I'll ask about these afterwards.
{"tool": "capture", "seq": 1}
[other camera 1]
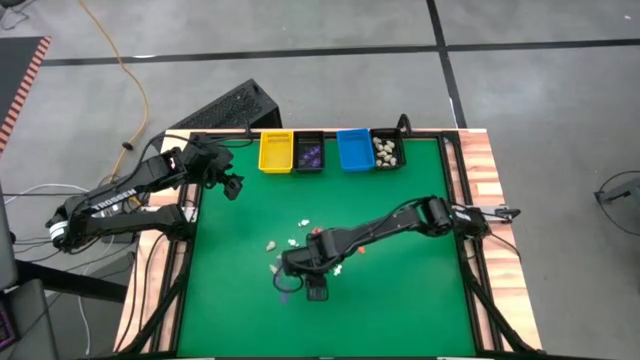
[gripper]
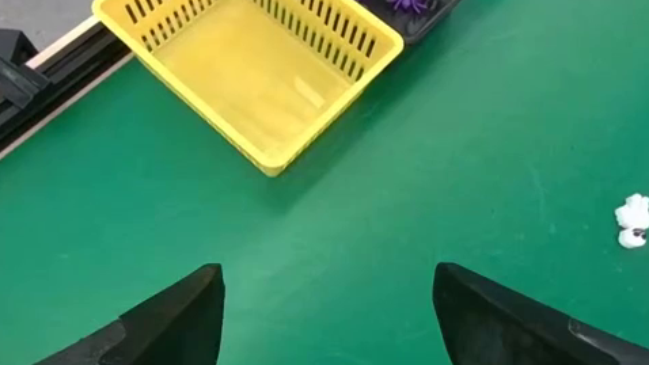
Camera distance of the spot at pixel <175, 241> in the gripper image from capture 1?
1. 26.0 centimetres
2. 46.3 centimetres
1.
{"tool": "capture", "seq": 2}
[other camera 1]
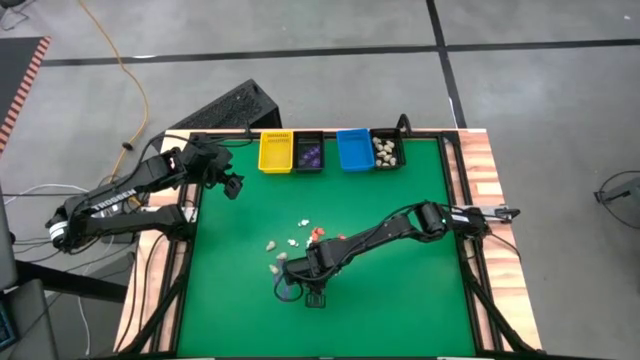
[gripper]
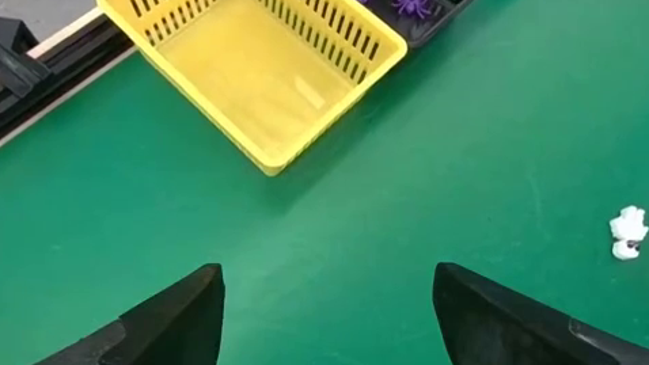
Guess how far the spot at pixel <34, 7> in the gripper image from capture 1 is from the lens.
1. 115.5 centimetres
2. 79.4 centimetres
1.
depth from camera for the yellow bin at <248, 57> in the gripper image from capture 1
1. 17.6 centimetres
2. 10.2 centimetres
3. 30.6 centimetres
3.
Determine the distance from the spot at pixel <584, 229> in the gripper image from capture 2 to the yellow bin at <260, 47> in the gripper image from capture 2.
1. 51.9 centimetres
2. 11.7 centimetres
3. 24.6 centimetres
3.
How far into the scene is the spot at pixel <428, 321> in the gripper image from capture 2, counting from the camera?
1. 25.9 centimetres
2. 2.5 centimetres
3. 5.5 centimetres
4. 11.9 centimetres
1.
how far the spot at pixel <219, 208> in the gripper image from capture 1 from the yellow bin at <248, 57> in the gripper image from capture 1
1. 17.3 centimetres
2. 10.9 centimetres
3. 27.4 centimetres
2.
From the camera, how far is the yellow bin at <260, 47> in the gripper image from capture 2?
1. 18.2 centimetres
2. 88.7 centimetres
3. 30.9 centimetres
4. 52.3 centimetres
3.
